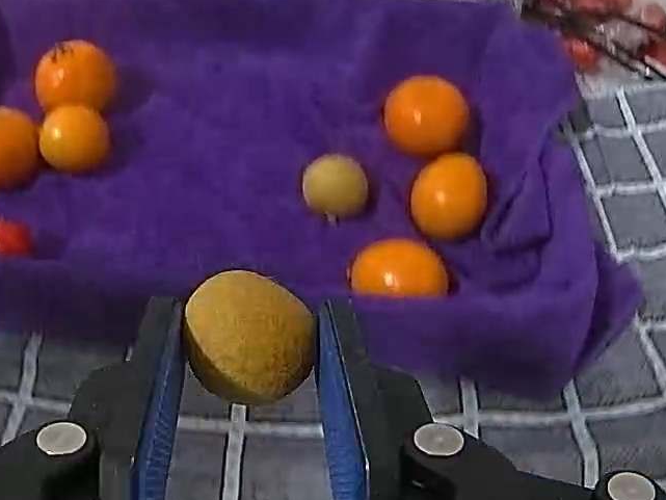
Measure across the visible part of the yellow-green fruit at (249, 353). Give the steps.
Real size ≈ 2.4 cm
Edge pixels: (249, 271), (249, 403)
Size in pixels = 403 - 271 = 132 px
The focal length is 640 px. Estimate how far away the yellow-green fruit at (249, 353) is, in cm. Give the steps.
Distance from the camera = focal length × real size / size in pixels = 640 × 2.4 / 132 = 11.6 cm
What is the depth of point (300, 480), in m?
0.199
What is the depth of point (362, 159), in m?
0.298
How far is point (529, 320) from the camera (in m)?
0.201
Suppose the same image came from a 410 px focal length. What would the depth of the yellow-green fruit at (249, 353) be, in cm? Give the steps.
Distance from the camera = focal length × real size / size in pixels = 410 × 2.4 / 132 = 7.5 cm
